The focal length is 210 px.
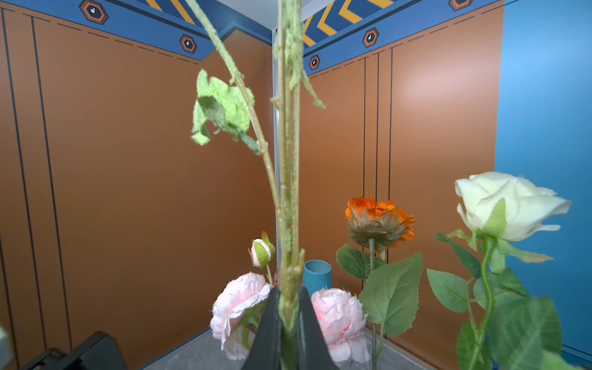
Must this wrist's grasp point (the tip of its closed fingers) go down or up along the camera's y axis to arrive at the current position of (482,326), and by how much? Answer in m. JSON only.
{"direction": "down", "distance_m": 0.070}

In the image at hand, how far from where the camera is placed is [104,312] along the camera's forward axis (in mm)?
503

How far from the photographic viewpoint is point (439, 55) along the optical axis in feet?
1.543

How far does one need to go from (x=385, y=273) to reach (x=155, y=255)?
59.0 centimetres

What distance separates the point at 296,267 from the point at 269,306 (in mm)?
17

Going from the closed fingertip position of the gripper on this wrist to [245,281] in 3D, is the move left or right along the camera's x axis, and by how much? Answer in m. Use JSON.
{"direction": "left", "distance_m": 0.045}

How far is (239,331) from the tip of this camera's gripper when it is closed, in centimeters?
16.7

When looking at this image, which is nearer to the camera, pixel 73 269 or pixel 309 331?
pixel 309 331

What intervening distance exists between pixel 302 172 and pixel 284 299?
28.54 inches

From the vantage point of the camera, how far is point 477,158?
437 mm

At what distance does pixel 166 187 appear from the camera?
57.9 centimetres

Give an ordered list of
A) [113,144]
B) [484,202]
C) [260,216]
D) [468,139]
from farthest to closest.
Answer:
[260,216]
[113,144]
[468,139]
[484,202]

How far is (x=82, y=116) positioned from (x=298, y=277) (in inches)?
24.18

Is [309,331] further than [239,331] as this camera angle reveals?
No

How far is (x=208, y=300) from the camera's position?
681 mm

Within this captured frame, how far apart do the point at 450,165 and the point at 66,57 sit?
861mm

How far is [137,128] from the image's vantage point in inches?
20.71

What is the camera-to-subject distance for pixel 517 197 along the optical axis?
18.9 cm

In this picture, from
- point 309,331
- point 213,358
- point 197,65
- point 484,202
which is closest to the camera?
point 309,331

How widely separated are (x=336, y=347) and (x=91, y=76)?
663 mm

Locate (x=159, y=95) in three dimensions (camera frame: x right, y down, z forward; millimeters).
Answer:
(-345, -208, 554)

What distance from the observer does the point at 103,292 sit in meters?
0.499

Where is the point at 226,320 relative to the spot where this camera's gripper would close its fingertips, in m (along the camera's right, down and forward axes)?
(-0.058, 0.075, 0.102)

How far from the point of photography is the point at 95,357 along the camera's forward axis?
0.149m

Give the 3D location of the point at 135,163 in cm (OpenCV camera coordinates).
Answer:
(-39.0, -3.6, 52.8)

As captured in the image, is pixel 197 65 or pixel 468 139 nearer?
pixel 468 139

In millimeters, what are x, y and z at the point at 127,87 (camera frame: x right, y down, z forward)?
(-395, -208, 508)
